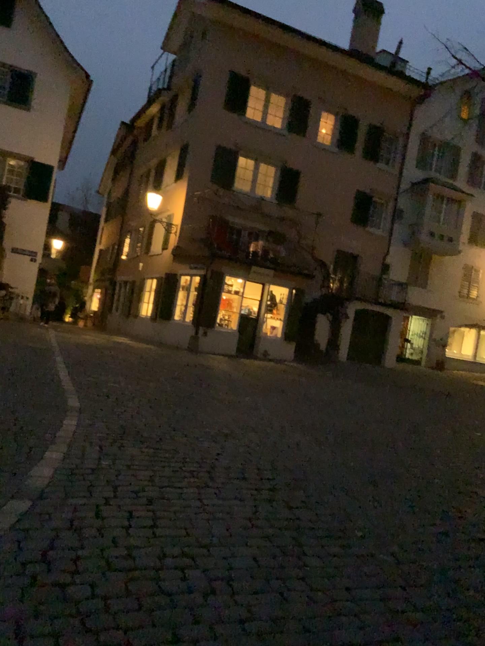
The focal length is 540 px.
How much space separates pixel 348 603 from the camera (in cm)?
269

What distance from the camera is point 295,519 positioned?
12.0ft

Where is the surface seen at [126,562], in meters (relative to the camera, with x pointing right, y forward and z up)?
(-0.58, 2.71, -1.24)

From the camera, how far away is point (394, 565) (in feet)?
10.4

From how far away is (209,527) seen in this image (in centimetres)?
331

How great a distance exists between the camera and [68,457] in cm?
420

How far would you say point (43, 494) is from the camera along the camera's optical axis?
11.2 feet

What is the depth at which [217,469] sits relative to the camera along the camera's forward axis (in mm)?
4508

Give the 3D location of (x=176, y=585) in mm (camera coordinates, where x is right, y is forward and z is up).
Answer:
(-310, 2578, -1292)

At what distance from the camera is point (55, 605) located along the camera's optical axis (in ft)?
7.46

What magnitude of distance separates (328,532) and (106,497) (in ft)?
4.83

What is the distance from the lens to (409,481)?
16.0ft

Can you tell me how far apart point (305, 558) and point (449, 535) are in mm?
1283

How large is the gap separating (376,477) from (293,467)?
0.77 meters

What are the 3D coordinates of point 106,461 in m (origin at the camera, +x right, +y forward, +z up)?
(-1.06, 4.23, -1.15)
